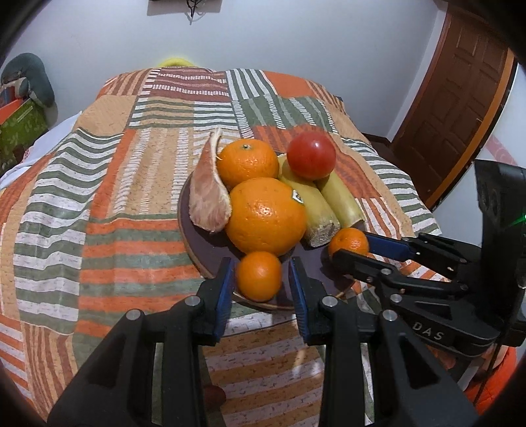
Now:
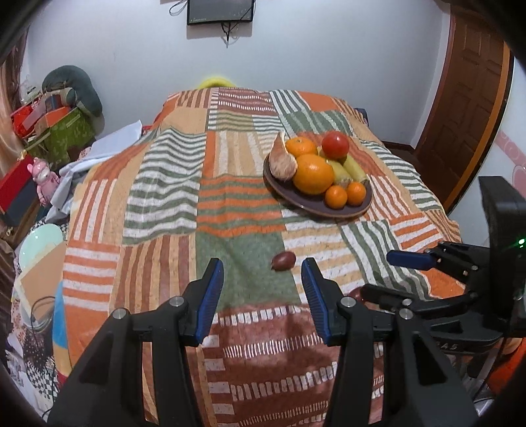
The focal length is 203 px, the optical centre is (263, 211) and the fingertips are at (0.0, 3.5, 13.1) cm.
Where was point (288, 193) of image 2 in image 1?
[216, 257]
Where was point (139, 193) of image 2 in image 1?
[22, 248]
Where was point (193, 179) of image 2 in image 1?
[76, 226]
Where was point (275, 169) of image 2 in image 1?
[195, 210]
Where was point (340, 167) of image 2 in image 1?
[318, 196]
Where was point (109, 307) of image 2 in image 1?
out of view
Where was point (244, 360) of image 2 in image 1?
out of view
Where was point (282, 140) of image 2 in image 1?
[212, 150]
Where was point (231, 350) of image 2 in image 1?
out of view
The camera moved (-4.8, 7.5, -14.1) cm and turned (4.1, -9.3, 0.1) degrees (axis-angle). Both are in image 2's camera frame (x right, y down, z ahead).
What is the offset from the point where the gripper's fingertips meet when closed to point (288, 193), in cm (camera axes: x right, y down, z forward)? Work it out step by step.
In image 1: (216, 257)
Lens distortion: small
Without the rotation = (216, 257) rotated by (-4.1, 9.3, -0.1) degrees = (249, 271)
Parallax in y = 271 - 193 = 78 px
Pixels from centre = 271 - 211 = 60 px
Depth = (focal length * move down - pixels from centre * move ahead) / parallax = (203 * 7.5 - 60 * (-14.1)) / 78 = (1522.5 - (-846)) / 78 = 2368.5 / 78 = 30.4 cm
Right of the camera = (x - centre x) * depth / focal length = (288 - 263) * 30.4 / 203 = 3.7 cm
Down from the camera = (y - centre y) * depth / focal length = (193 - 211) * 30.4 / 203 = -2.7 cm
Offset = (right, down, depth) - fingertips = (3.7, -2.7, 30.4) - (0.0, 3.5, 13.1) = (3.7, -6.2, 17.3) cm
Between the fingers? no
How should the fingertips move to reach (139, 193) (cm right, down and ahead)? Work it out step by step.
In image 1: (22, 248)
Lens distortion: too large to triangulate
Depth ≈ 26.5 cm
Right of the camera ≈ -19.0 cm
Down from the camera ≈ -2.8 cm
Offset = (right, down, depth) - fingertips = (-19.0, -2.8, 26.5) - (0.0, 3.5, 13.1) = (-19.0, -6.3, 13.4) cm
Between the fingers? no
